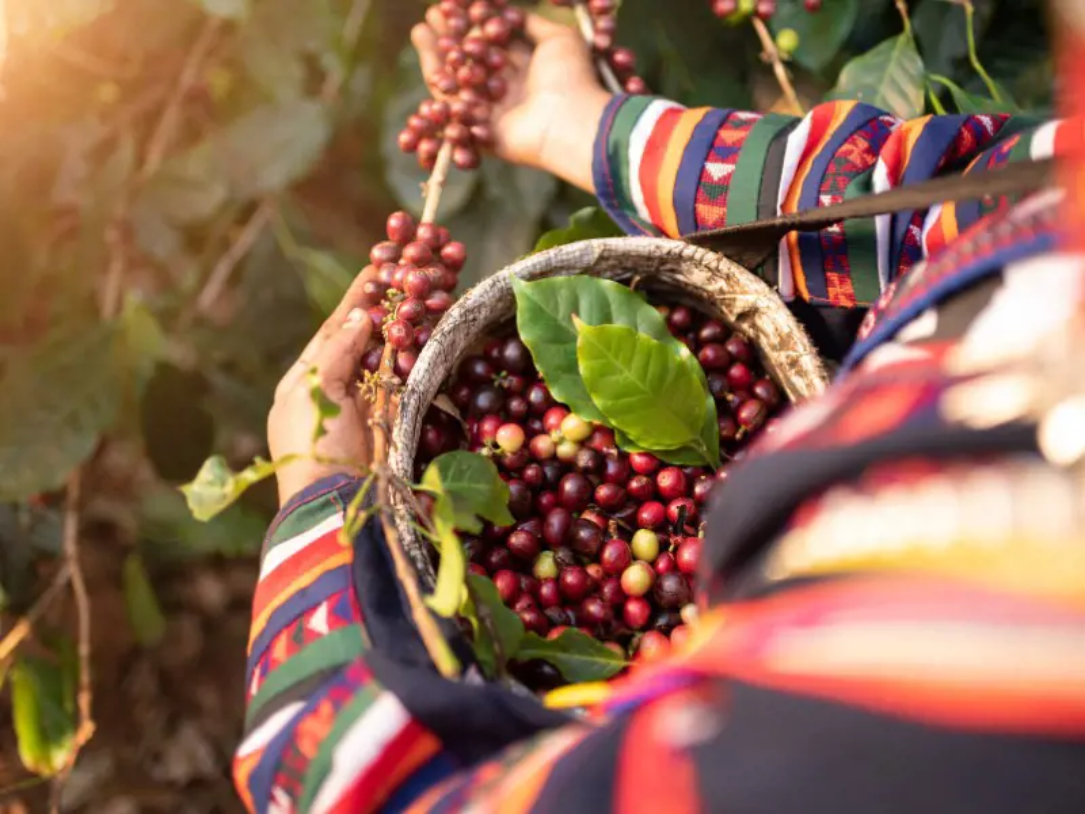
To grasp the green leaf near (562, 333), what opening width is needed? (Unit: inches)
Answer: about 3 in
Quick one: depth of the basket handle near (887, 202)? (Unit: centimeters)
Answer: about 50 cm
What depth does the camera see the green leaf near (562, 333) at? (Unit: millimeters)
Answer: about 604 mm
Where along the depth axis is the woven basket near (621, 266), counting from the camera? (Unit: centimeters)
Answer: about 63 cm
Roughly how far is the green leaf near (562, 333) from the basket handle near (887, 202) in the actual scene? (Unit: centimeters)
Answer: about 18 cm
